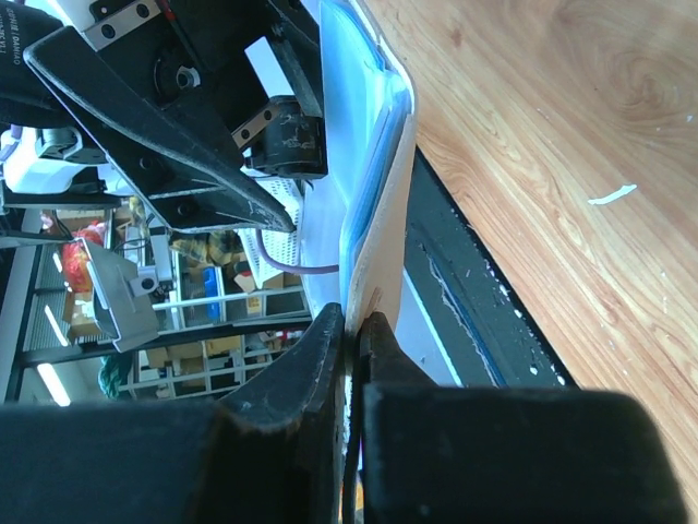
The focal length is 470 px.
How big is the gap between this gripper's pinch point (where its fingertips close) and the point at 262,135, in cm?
16.8

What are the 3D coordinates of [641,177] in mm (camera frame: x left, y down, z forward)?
(-153, -44, 235)

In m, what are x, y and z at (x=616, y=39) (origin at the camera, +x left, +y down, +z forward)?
(-0.143, -0.119, 0.239)

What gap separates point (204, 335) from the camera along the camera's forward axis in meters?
4.37

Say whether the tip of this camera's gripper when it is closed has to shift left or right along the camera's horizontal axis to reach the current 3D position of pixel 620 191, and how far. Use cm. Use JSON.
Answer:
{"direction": "right", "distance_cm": 14.7}

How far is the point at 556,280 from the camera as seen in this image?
11.96 inches

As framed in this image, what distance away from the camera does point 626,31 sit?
9.18 inches

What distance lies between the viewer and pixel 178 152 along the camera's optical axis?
206 mm

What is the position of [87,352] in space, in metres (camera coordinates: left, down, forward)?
(2.324, 0.804, 4.288)

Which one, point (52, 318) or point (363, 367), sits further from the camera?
point (52, 318)

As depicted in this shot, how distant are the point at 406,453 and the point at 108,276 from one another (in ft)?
2.97

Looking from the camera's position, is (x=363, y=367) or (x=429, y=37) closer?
(x=363, y=367)

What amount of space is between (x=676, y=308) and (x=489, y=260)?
164 millimetres

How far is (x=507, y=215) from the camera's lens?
13.63 inches

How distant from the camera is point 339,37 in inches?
6.75

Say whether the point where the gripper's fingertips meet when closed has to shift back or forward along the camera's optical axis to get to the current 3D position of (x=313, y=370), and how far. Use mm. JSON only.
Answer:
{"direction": "back", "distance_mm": 56}

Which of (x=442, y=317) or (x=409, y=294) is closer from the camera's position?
(x=442, y=317)

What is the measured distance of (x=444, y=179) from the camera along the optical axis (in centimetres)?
43.3

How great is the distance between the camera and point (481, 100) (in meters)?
0.36

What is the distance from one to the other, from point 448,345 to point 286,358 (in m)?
0.37

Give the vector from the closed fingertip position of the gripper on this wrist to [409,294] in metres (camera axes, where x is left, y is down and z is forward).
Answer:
(-0.067, 0.019, 0.380)

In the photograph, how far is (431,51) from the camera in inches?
16.98

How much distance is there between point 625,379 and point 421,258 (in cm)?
25.5

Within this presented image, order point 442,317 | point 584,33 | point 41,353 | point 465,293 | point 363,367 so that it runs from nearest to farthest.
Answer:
point 363,367, point 584,33, point 465,293, point 442,317, point 41,353

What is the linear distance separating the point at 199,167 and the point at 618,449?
203mm

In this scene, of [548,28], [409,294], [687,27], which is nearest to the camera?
[687,27]

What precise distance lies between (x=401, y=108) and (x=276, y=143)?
15.4 cm
